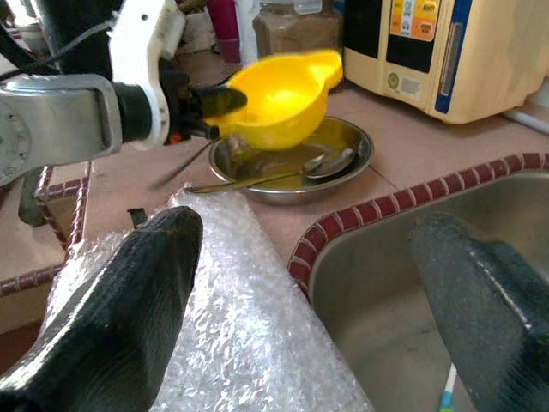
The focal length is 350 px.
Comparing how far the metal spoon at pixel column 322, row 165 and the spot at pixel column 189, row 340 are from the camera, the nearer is the spot at pixel column 189, row 340.
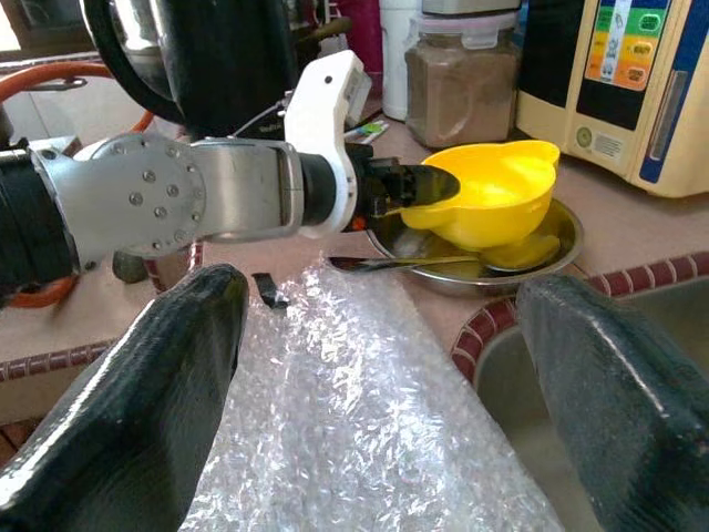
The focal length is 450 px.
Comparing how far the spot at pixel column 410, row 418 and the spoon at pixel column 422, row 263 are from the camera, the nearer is the spot at pixel column 410, row 418.
